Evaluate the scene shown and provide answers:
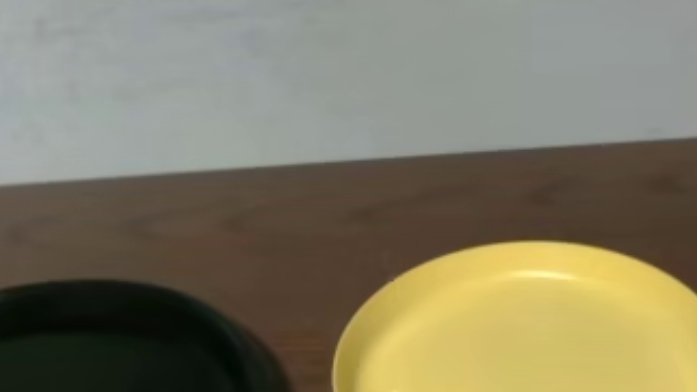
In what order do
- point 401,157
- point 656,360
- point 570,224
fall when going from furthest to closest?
1. point 401,157
2. point 570,224
3. point 656,360

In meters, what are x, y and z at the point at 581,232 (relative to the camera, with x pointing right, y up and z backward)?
(0.159, -0.025, -0.471)

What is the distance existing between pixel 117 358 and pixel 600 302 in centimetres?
28.3

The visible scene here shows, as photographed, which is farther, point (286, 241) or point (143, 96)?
point (143, 96)

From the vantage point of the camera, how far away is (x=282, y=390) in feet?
1.22

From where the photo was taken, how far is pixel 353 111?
2.037ft

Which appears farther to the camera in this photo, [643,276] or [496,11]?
[496,11]

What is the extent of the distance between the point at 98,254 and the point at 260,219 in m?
0.13

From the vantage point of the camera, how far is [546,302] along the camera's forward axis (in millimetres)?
388

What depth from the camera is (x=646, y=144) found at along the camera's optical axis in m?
0.58

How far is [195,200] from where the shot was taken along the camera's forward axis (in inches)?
24.21

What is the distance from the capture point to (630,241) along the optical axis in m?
0.45

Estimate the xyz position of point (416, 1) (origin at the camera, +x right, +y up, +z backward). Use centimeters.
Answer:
(5.6, 15.5, -57.3)

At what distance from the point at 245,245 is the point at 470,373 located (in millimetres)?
229

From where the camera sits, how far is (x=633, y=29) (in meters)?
0.56

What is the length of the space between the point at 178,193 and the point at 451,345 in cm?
34.4

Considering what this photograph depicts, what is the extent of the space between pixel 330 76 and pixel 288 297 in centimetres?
22.9

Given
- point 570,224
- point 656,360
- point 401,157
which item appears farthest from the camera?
point 401,157

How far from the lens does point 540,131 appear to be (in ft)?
1.99

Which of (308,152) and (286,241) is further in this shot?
(308,152)

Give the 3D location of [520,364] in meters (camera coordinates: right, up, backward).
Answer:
(0.089, -0.087, -0.352)

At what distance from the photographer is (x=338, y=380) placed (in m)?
0.34

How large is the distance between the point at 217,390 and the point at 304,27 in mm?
327
